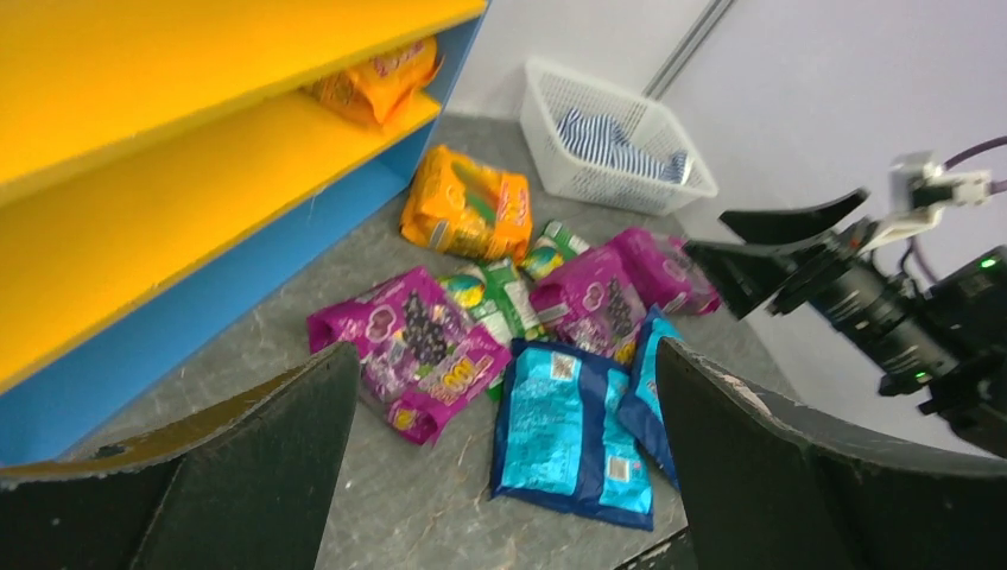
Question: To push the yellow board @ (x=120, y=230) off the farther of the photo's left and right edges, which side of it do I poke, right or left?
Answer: left

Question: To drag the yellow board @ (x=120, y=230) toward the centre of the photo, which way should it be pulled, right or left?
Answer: right

